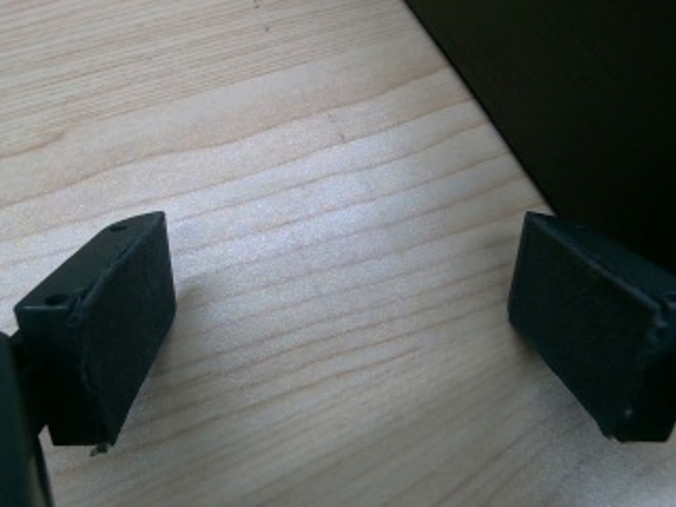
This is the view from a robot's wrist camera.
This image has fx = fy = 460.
Query: Say whether the spot at pixel (157,81) is located less than 6 centimetres from the camera that shot this.
Result: nope
Query: Give the range difference of the spot at pixel (455,140) relative to the spot at pixel (543,402).
Result: It's 2.7 centimetres farther away.
Query: Please tell me the depth of the spot at pixel (20,140) as seen from the camera.
Result: 11.6 centimetres from the camera.
Query: how far away is the spot at pixel (358,74) from the spot at pixel (20,140)
Result: Somewhere around 9.4 centimetres.
Query: Depth estimate for the spot at pixel (408,157), please.
Result: The depth is 12.1 centimetres.
Query: Estimate how far the spot at pixel (157,81) lies from the spot at pixel (543,402) in the physical scene.
Result: Around 12.7 centimetres, point to point.
Query: How much extra depth does the spot at pixel (358,74) have over the spot at pixel (636,243)?
Result: About 3.8 centimetres further away.
